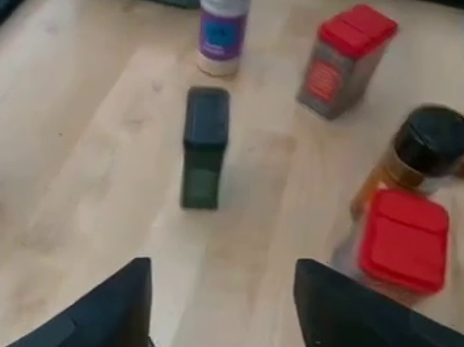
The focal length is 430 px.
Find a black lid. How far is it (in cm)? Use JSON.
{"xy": [434, 140], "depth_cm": 25.9}
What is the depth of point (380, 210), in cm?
25.8
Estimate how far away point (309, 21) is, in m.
0.491
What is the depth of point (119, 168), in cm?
37.1
